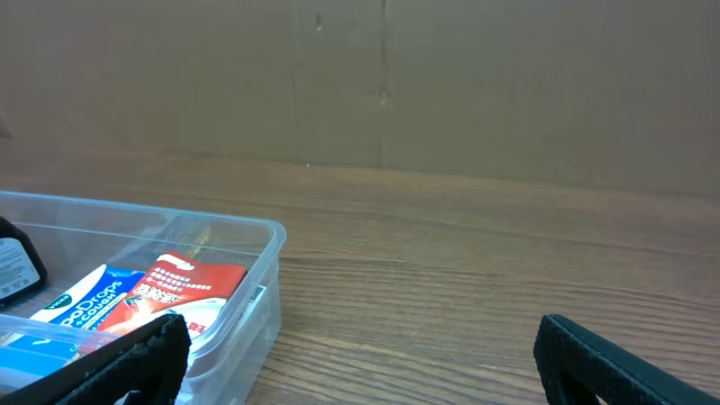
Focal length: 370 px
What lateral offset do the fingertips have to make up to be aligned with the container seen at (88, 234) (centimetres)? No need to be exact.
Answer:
Left: 26 centimetres
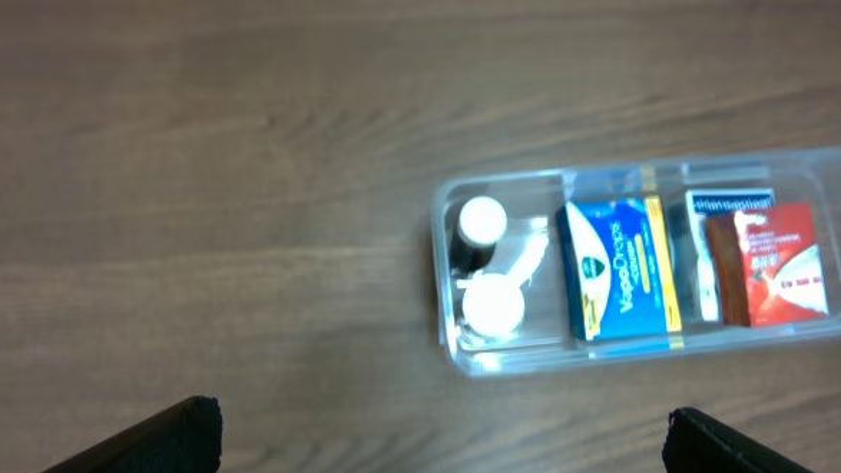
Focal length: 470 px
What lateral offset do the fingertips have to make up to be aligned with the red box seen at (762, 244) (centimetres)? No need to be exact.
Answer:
Right: 24 centimetres
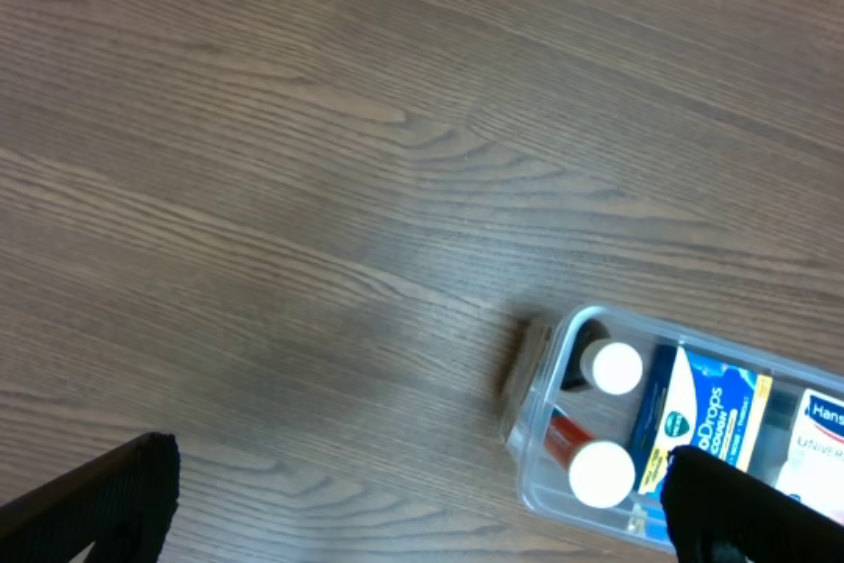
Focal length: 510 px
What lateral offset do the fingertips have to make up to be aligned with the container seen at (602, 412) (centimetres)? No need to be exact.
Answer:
Right: 15 centimetres
